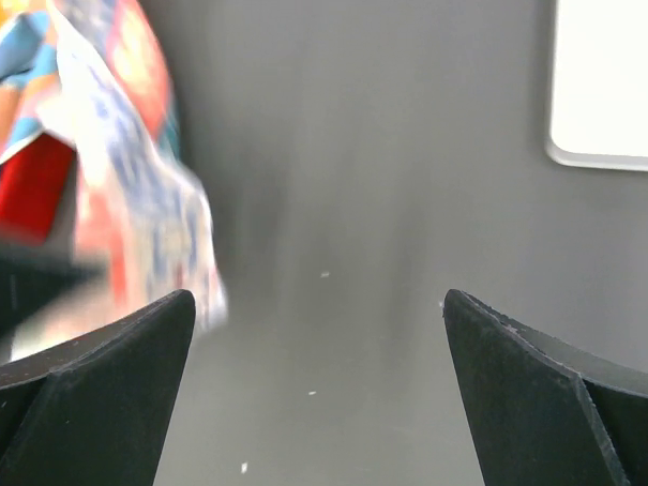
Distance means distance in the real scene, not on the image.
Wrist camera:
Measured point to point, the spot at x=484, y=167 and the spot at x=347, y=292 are 17.2 cm apart.
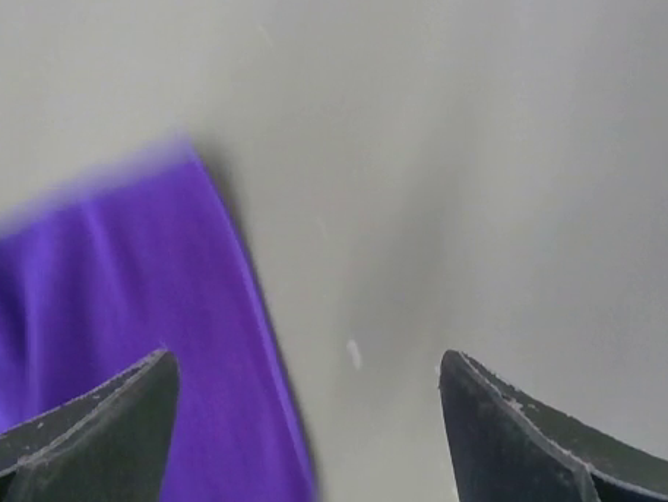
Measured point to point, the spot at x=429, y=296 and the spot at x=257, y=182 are 9.6 cm apart.
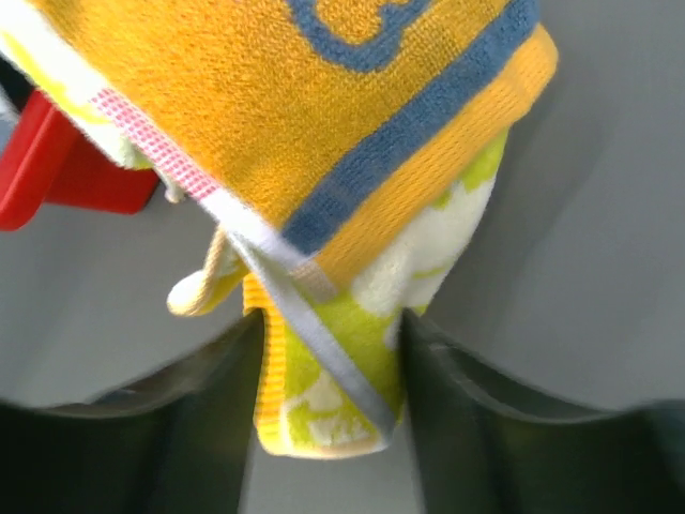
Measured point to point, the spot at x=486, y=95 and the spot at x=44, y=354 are 26.5 cm apart.
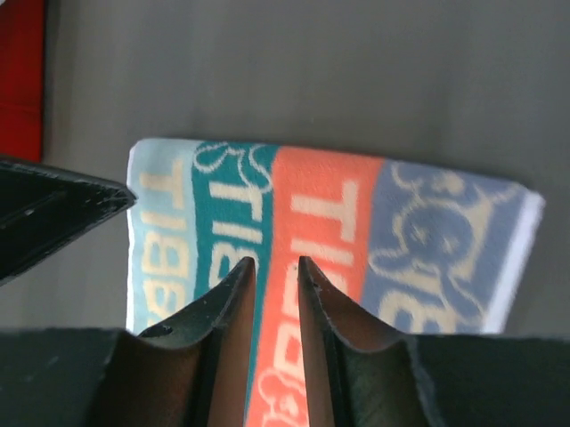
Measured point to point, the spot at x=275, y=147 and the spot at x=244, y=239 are 6.1 cm apart.
